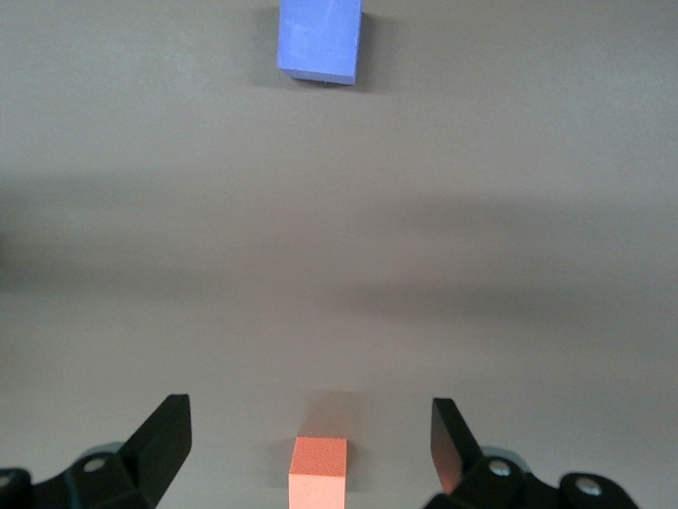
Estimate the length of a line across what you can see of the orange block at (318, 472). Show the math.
Physical size ≈ 6.1 cm
Edge pixels: (289, 472), (345, 472)
Size in pixels = 345 - 289 = 56 px
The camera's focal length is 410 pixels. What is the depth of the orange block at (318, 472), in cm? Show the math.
Distance = focal length * physical size / size in pixels = 410 * 6.1 / 56 = 44.7 cm
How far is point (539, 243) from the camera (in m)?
0.411
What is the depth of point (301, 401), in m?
0.475
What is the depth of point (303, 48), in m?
0.312
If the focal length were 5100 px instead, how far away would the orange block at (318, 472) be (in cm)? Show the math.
Distance = focal length * physical size / size in pixels = 5100 * 6.1 / 56 = 555.5 cm
